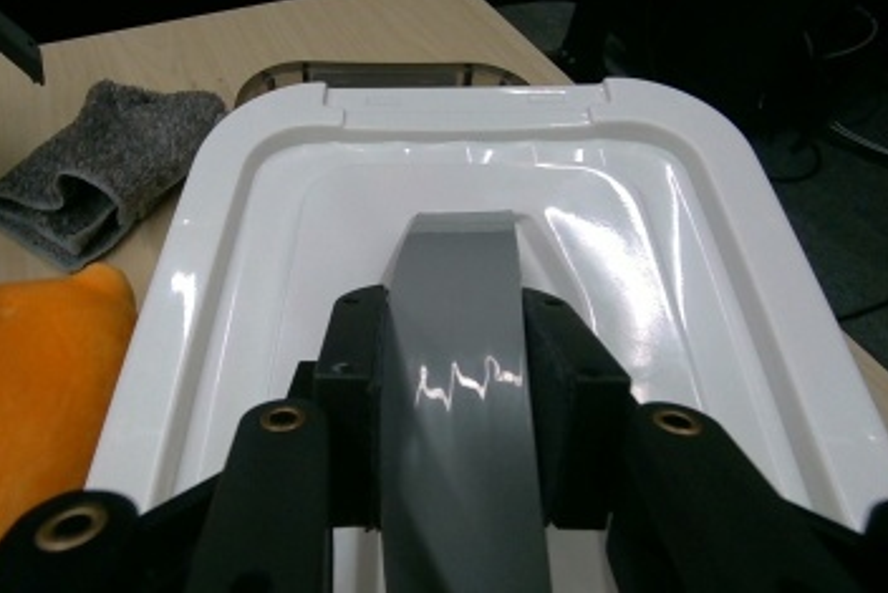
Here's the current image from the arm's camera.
Hey, how wide's the towel in mm?
83mm

The towel is how far from the camera in mm?
366mm

Looking at this picture, how long is the towel in mm?
169mm

